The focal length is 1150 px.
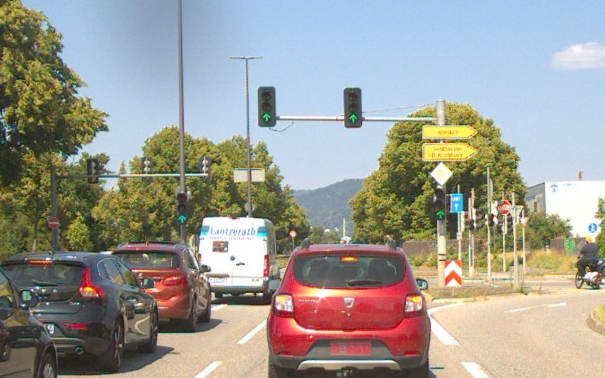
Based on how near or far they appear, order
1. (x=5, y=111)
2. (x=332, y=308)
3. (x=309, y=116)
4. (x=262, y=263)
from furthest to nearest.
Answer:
(x=5, y=111) → (x=309, y=116) → (x=262, y=263) → (x=332, y=308)

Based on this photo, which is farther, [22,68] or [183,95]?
[22,68]

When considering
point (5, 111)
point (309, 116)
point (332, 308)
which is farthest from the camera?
point (5, 111)

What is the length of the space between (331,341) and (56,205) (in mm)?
66166

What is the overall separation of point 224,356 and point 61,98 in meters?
50.6

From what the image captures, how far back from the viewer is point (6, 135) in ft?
212

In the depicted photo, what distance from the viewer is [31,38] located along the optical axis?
62722 millimetres

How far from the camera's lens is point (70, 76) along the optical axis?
212 ft

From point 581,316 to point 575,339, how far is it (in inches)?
250

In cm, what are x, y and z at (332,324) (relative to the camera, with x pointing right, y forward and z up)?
(30, 1170, -132)

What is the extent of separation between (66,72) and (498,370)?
2098 inches

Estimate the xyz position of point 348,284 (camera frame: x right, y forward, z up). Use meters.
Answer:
(0.48, 11.71, -0.93)

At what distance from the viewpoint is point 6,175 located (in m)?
68.3

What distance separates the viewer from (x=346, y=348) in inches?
463

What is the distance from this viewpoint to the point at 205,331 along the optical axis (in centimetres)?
2163

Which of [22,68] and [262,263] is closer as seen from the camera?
[262,263]

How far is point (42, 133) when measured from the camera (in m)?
64.1

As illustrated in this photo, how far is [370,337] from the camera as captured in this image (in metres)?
11.6

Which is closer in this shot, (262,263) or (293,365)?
(293,365)

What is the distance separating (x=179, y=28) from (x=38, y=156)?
25.3m

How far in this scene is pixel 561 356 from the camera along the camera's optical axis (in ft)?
53.0

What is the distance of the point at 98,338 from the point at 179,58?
30067 mm

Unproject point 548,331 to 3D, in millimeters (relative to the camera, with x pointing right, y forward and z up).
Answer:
(4592, 21183, -2517)
